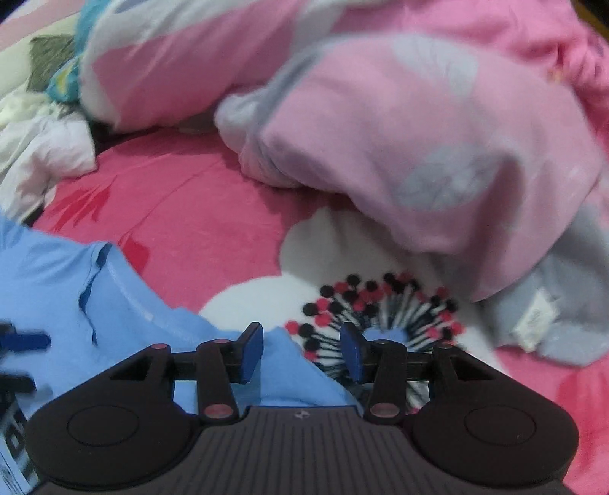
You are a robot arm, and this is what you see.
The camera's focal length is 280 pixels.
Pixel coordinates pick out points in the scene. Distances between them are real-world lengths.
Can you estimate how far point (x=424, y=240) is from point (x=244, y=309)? 11.0 cm
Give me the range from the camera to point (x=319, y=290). 17.5 cm
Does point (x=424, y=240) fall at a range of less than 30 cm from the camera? Yes
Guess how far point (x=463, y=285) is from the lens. 15.9 cm
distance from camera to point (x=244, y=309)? 16.9 cm
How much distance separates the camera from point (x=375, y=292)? 17.1 cm
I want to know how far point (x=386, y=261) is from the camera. 18.4 cm
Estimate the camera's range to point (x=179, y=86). 25.2 cm
